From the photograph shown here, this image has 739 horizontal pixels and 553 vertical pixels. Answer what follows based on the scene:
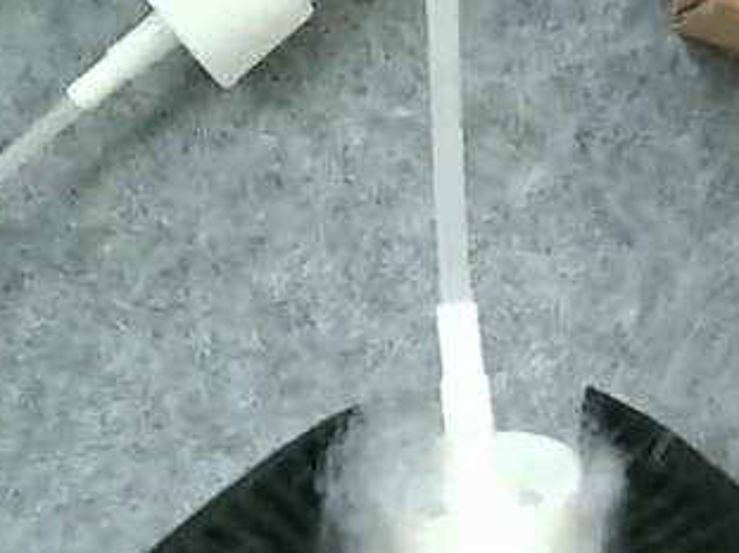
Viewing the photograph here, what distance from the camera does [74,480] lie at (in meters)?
0.175

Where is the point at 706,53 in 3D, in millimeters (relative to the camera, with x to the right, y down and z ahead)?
(49, -33, 154)

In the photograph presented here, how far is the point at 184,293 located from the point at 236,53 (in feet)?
0.134

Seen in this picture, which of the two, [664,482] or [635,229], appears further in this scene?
[635,229]

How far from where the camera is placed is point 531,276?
0.531 feet

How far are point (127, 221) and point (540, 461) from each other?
0.082 m

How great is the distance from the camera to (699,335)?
160 mm

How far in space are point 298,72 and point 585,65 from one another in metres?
0.043

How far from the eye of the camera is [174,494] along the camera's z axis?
0.173 m

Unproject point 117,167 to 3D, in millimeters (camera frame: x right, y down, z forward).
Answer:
(-38, -17, 168)

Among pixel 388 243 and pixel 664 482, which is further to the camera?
pixel 388 243

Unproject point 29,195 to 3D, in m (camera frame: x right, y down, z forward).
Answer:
(-0.052, -0.012, 0.171)

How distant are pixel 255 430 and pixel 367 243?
3.5 cm

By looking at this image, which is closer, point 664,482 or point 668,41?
point 664,482

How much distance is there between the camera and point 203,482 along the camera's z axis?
17.3 centimetres

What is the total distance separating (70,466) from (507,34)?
0.096m

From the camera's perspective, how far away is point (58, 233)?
0.560 ft

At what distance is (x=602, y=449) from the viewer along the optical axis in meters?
0.120

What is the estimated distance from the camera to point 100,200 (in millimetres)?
169

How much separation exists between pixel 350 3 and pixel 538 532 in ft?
0.282

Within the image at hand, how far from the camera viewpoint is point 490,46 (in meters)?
0.158
